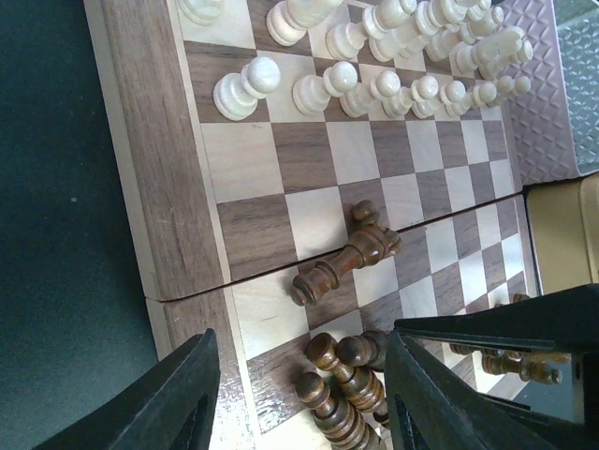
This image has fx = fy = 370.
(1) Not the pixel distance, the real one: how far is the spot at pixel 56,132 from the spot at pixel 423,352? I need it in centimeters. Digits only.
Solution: 13.3
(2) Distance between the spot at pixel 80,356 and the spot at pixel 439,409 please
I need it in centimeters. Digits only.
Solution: 11.8
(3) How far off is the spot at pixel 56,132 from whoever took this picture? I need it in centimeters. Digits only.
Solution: 12.4
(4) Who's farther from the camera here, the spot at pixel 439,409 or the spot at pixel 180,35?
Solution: spot at pixel 180,35
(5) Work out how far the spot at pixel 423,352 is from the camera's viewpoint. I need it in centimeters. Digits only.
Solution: 7.9
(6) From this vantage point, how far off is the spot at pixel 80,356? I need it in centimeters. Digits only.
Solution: 12.4
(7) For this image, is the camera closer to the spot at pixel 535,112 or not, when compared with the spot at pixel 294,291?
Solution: no
